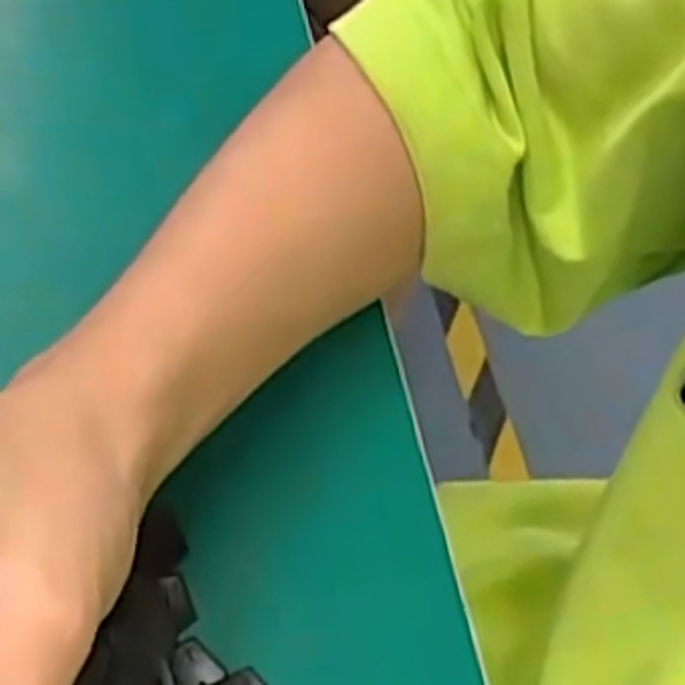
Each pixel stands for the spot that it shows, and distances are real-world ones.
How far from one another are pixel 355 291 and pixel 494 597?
0.223 m

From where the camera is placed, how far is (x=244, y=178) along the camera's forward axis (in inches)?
12.60

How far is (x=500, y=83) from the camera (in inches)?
14.43

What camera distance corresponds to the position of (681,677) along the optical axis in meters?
0.397

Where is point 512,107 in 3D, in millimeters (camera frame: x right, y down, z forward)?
(55, -78, 371)

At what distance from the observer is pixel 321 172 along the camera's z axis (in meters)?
0.331

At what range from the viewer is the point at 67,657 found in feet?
0.704

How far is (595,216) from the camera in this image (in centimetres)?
36.8

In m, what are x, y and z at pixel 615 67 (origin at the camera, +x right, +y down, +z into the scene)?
(0.083, -0.085, 0.349)

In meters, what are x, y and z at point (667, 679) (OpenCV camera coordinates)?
(0.105, 0.109, 0.400)

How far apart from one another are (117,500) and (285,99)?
0.509ft

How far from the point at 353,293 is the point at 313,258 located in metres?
0.028

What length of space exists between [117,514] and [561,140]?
0.674 ft

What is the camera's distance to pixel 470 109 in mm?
353

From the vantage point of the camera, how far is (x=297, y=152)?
0.331 meters

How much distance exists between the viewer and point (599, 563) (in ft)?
1.337
